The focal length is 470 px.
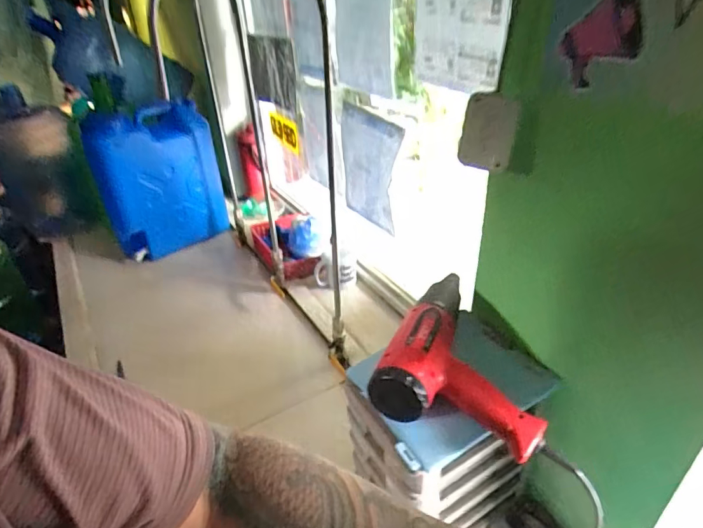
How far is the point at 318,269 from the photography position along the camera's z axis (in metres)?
1.267

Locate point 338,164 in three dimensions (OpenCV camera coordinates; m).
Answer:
(-0.035, -0.264, 1.246)

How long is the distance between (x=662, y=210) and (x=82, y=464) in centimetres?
52.9

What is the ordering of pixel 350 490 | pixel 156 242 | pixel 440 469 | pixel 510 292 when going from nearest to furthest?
pixel 350 490 → pixel 440 469 → pixel 510 292 → pixel 156 242

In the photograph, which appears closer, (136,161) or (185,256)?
(136,161)

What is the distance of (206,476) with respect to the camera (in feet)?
0.963

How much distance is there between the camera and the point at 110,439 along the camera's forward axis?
0.829 feet

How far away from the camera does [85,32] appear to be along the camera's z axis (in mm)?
1461

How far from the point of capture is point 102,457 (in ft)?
0.805

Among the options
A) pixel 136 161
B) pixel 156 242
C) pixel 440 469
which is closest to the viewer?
pixel 440 469

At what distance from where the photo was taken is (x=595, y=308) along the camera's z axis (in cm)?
60.0

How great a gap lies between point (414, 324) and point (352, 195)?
27.40 inches

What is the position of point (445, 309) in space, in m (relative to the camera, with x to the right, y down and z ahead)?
(0.125, 0.061, 0.627)

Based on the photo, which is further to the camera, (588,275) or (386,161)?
(386,161)

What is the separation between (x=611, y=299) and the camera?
578 millimetres

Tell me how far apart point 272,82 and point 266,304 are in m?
0.632

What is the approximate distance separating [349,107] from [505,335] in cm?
63.2

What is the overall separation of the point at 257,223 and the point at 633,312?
107.5 cm

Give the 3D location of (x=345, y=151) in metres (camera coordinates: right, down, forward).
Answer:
(-0.015, -0.287, 1.194)

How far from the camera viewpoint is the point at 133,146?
1.233 m

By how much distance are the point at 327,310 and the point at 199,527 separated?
0.876 metres

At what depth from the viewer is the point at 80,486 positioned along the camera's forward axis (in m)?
0.233

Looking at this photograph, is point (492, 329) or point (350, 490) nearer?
point (350, 490)
